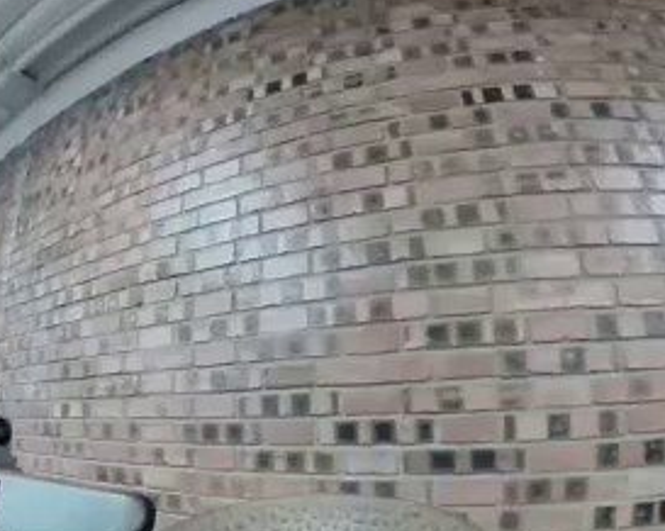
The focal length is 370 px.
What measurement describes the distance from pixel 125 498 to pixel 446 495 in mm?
629

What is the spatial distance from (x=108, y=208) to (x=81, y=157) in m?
0.349

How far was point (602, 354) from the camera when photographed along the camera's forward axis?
592 mm

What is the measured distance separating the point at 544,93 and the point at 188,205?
35.85 inches

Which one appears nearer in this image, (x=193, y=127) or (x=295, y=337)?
(x=295, y=337)

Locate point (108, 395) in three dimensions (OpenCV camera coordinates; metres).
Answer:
(-0.627, 0.330, 0.873)

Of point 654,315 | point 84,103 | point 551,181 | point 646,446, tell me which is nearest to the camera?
point 646,446

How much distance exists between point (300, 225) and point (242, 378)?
0.370 metres

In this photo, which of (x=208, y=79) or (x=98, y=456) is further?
(x=208, y=79)

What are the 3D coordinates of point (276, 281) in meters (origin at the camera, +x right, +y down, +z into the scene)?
(-0.125, 0.033, 0.826)

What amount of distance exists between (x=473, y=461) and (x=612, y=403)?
28.8 centimetres

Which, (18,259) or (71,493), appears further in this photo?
(18,259)

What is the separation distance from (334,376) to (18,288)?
129.8 cm

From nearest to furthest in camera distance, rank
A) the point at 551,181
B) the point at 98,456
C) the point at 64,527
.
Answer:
the point at 64,527 → the point at 551,181 → the point at 98,456

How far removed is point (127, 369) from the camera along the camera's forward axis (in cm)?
87.8

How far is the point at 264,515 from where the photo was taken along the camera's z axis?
8.7 cm

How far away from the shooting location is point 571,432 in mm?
560

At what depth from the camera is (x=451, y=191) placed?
2.563ft

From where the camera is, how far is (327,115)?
3.086 ft

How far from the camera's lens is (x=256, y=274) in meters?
0.846

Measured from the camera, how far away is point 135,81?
1.282m

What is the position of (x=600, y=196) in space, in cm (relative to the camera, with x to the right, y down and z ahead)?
(54.3, -17.1, 69.3)

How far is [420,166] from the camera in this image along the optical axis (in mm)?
820
